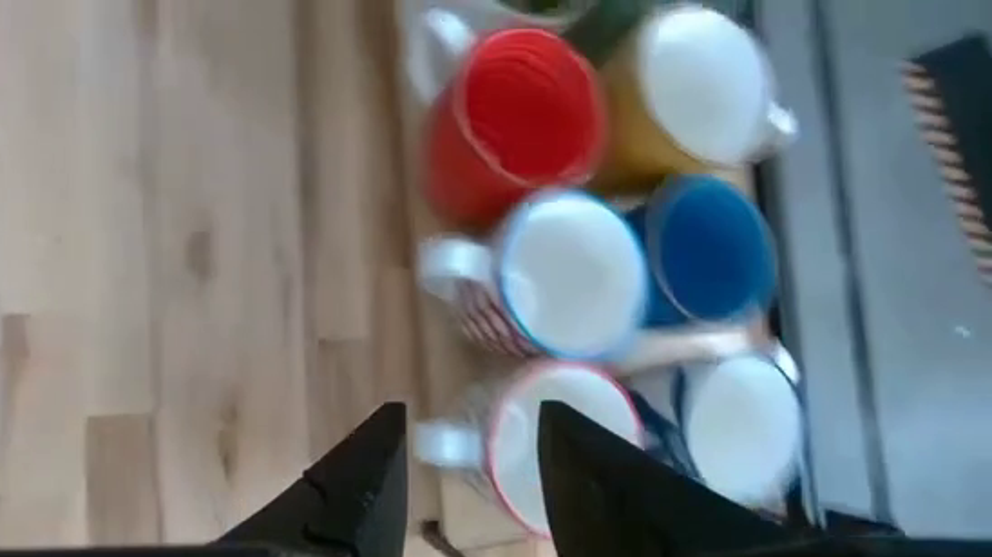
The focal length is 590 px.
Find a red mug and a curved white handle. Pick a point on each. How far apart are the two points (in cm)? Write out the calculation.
Red mug: at (515, 129), depth ≈ 31.9 cm
Curved white handle: at (442, 38), depth ≈ 30.0 cm
Offset across the image ≈ 5.7 cm
Depth offset = 31.9 - 30.0 = 1.9 cm
Straight-line distance = √(offset across the image² + depth offset²) = √(5.7² + 1.9²) = 6.0 cm
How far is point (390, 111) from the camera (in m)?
0.43
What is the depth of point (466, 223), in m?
0.33
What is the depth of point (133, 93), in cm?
37.5
